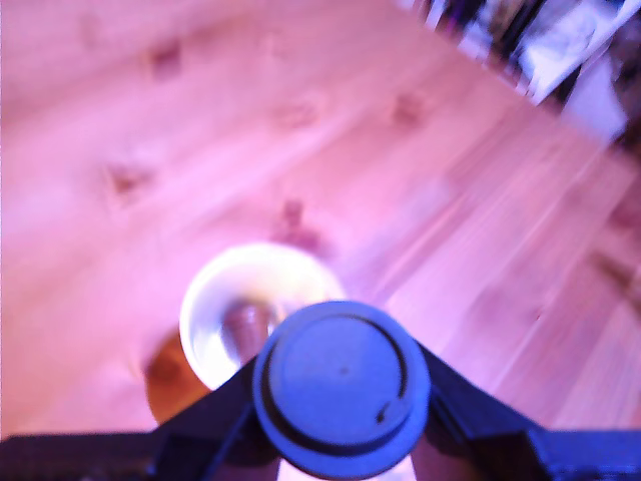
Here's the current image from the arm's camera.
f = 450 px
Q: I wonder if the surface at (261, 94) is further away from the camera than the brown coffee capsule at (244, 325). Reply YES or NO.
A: YES
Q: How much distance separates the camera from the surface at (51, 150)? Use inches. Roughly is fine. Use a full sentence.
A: The estimated depth of the surface at (51, 150) from the camera is 14 in.
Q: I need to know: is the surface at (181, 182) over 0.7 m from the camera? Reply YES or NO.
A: NO
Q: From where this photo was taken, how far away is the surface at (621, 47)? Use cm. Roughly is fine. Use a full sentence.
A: The surface at (621, 47) has a depth from the camera of 215 cm.
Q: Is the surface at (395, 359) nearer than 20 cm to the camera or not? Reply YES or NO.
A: YES
